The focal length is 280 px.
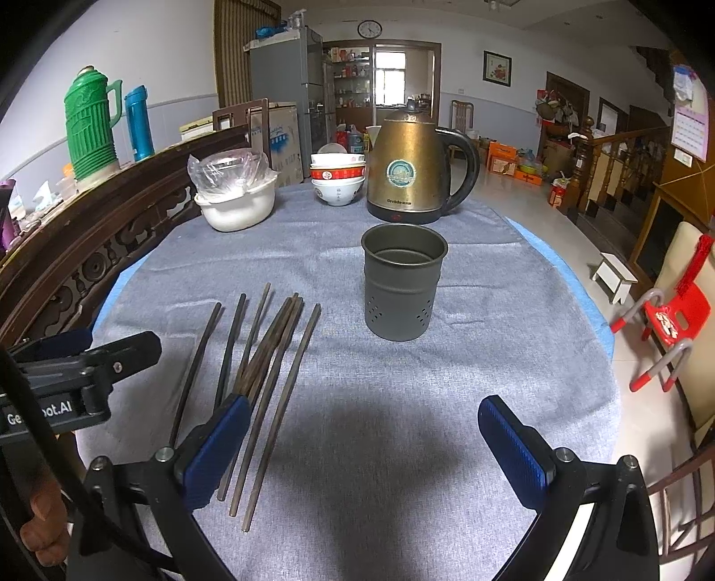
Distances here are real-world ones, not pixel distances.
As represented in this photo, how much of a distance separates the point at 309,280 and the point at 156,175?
51.4 cm

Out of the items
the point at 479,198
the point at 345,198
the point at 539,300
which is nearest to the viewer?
the point at 539,300

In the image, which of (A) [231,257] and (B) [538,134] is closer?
(A) [231,257]

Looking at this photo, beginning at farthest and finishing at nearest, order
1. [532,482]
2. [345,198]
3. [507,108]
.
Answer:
[507,108]
[345,198]
[532,482]

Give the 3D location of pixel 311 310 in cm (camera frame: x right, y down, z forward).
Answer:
(-6.1, -0.5, 33.2)

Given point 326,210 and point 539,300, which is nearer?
point 539,300

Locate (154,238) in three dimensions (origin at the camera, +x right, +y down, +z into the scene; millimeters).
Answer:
(-503, -186, 508)

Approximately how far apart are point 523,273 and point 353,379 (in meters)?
0.327

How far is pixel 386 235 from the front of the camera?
277 mm

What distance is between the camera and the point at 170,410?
0.225m

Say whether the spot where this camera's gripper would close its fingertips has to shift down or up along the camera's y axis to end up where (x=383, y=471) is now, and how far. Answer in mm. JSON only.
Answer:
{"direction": "down", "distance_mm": 90}

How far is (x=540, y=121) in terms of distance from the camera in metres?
3.036

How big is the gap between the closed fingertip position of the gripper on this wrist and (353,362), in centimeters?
14.9

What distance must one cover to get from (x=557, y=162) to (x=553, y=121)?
841 millimetres

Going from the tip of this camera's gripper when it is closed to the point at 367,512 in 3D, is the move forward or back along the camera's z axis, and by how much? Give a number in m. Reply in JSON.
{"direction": "forward", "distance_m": 0.043}

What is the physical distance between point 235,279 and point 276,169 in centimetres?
195.8

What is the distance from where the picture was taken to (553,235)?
189.4 centimetres

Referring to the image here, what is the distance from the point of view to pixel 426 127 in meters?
0.399

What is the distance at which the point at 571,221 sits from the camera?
221.3cm

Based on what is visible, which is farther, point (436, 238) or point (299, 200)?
point (299, 200)

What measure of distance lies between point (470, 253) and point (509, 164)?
13.473 feet

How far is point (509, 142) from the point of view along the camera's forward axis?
11.304ft

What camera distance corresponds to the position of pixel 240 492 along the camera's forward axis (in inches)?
6.99

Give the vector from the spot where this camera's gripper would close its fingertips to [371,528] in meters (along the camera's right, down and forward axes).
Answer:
(0.006, 0.125, 0.033)

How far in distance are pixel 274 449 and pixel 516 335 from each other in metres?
0.295

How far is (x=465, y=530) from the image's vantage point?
155mm

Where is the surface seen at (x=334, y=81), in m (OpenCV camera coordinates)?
(-0.434, -3.647, 3.116)
